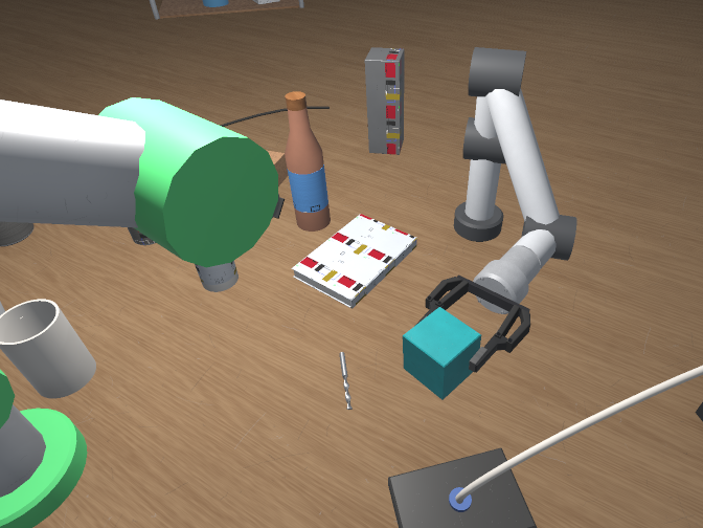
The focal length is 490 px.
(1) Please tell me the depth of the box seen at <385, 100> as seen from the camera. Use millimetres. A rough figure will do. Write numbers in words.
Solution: Nine hundred seventy-two millimetres
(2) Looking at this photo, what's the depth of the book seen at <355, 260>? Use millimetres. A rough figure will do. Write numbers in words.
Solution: Seven hundred seventy-six millimetres
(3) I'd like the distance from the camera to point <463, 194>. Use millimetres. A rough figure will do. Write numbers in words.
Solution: Nine hundred twenty-four millimetres
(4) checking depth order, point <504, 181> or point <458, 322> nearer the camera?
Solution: Point <458, 322>
